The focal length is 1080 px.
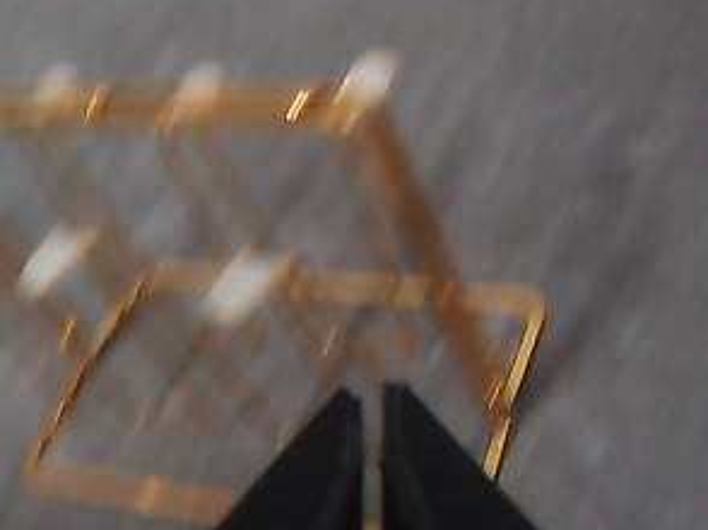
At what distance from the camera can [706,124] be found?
517 millimetres

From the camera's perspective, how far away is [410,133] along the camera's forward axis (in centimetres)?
59.7

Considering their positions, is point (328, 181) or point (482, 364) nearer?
point (482, 364)

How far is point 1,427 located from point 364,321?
0.192m

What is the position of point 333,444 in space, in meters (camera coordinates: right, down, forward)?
(-0.002, 0.017, 0.108)

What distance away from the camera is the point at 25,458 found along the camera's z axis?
0.531m

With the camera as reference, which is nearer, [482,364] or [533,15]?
[482,364]

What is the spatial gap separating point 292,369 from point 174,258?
12.3 cm

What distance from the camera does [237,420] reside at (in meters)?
0.499

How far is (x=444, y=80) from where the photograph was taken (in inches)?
24.39

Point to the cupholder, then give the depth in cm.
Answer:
[227, 287], 31.1 cm

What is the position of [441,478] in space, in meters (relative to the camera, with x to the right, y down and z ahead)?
(0.008, 0.019, 0.100)

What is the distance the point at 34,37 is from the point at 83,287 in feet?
1.099

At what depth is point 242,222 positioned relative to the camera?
0.595 metres

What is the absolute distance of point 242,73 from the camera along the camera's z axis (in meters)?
0.705

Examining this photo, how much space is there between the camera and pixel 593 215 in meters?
0.504

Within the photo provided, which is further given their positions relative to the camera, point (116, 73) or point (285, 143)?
point (116, 73)

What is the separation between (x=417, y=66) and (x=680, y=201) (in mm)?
204
